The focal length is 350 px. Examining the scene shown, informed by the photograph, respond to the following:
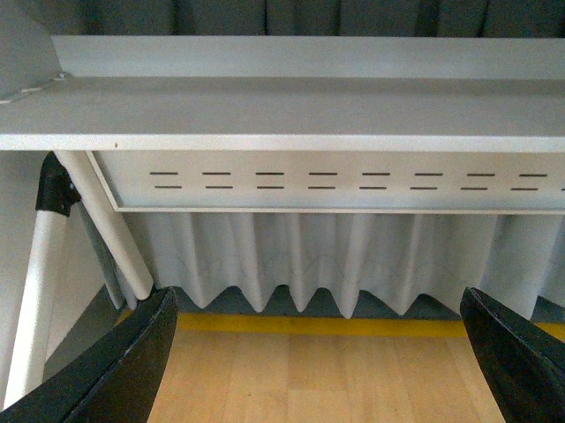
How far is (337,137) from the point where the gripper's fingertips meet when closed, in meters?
0.282

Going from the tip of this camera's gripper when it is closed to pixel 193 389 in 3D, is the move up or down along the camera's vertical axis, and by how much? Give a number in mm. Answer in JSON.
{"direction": "down", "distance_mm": 317}

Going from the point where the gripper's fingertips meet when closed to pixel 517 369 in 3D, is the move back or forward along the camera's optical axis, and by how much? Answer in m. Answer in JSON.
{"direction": "back", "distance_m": 0.025}

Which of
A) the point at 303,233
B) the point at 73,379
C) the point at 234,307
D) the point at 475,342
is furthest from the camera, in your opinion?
the point at 234,307

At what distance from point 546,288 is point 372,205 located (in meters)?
0.425

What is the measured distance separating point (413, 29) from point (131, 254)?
0.610 m

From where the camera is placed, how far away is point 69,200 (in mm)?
539

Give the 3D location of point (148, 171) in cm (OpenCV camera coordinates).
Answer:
(-20.8, -7.1, 54.8)

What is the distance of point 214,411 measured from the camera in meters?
0.645

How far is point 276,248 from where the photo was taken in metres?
0.748

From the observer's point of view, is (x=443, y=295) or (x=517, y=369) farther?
(x=443, y=295)

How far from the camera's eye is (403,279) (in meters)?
0.729

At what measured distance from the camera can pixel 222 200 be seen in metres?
0.577

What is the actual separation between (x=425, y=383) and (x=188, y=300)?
0.533m

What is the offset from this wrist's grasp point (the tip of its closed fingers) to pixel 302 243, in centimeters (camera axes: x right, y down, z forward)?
(2.9, 3.0, 56.5)

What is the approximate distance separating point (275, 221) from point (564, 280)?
571mm

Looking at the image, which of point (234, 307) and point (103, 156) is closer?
point (103, 156)

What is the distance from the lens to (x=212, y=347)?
76.2 cm

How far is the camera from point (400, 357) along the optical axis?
2.437ft

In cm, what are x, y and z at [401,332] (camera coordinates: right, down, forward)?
(27.0, 26.4, 79.6)

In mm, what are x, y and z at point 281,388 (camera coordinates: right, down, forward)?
(-2, 337, 687)

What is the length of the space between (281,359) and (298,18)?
2.114 ft

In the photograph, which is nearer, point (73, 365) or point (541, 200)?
point (73, 365)

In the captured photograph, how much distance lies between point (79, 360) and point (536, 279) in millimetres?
786

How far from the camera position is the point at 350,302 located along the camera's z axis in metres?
0.743

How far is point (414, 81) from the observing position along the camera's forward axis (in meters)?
0.542

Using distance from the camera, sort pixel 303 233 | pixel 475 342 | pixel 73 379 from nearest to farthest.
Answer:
pixel 73 379 → pixel 475 342 → pixel 303 233
